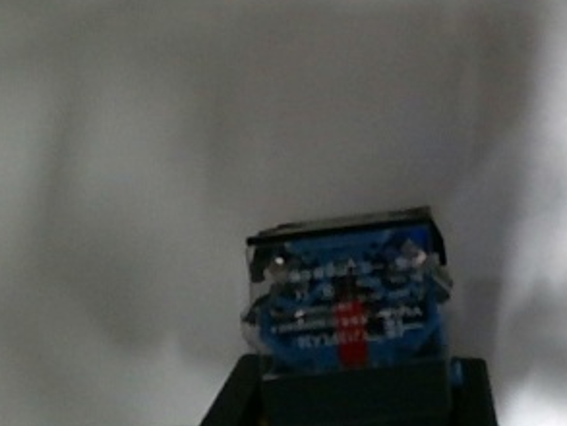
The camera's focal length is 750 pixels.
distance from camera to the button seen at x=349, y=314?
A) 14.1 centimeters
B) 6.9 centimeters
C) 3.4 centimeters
A
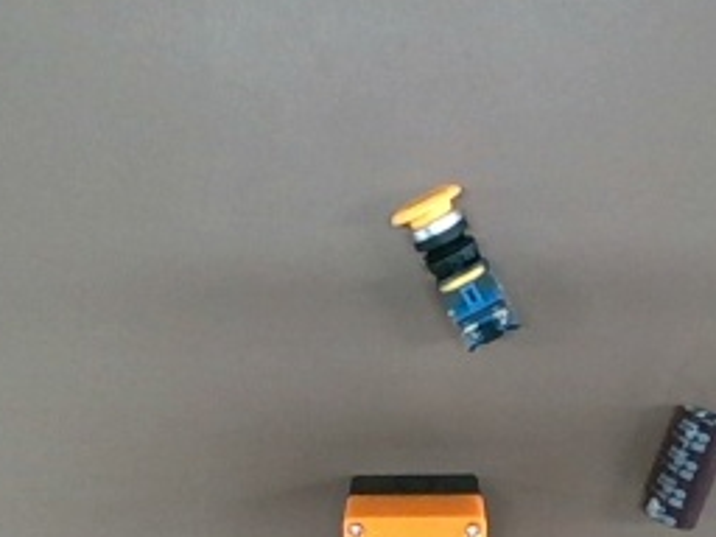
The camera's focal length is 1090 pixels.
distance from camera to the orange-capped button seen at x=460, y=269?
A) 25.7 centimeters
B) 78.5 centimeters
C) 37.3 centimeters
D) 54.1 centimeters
D
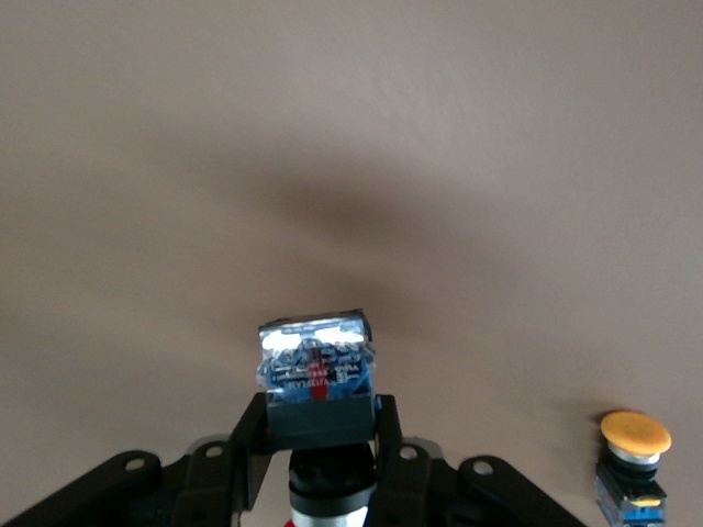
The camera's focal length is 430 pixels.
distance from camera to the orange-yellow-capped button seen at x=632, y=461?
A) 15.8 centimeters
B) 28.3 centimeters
B
